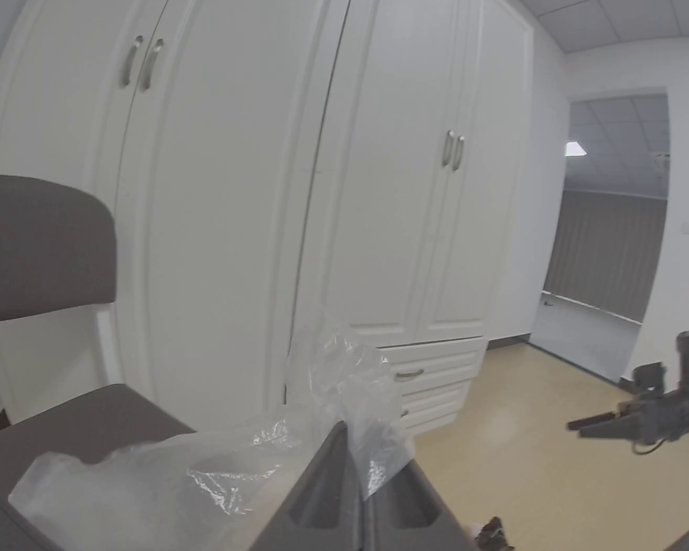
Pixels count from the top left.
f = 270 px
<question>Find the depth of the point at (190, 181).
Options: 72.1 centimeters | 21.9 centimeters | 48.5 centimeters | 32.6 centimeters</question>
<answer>48.5 centimeters</answer>
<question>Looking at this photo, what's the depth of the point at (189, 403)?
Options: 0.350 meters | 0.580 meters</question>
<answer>0.580 meters</answer>
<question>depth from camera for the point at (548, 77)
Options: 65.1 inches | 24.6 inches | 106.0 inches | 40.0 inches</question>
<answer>65.1 inches</answer>
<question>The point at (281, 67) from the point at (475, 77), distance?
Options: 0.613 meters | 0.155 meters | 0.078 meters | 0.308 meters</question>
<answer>0.613 meters</answer>
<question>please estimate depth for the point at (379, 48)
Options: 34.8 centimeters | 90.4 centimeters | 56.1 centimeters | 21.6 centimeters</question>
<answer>56.1 centimeters</answer>
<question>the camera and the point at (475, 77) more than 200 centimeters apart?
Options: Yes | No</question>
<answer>No</answer>
